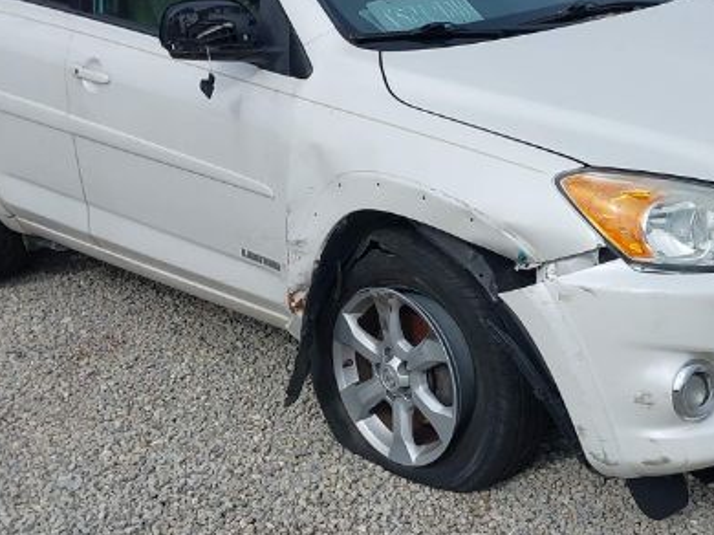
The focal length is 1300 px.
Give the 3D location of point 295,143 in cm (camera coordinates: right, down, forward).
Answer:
(-17, -35, 369)

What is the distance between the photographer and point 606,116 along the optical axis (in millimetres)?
3253

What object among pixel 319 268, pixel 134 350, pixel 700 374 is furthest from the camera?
pixel 134 350

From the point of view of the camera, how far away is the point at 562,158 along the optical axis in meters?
3.14

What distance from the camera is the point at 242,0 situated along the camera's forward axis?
13.0 feet

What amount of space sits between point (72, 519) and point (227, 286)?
872mm

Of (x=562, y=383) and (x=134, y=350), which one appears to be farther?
(x=134, y=350)

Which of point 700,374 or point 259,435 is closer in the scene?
point 700,374

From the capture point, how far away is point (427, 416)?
3.60 meters

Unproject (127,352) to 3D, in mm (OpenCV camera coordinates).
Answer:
(-844, 313, 4852)

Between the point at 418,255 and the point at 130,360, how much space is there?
174 cm

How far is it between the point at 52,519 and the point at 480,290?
141 centimetres

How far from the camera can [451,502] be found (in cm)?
363

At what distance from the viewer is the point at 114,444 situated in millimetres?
4149

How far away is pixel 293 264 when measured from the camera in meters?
3.78

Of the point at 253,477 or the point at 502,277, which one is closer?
the point at 502,277

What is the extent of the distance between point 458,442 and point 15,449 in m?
1.49

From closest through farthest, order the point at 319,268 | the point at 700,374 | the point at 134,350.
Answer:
the point at 700,374, the point at 319,268, the point at 134,350

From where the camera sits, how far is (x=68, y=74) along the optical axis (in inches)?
178

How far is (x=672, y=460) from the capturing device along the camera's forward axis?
10.0 ft

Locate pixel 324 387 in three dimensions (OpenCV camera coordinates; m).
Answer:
(-0.09, 0.36, 3.87)

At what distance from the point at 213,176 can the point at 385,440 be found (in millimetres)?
976

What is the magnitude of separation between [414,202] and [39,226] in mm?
2171
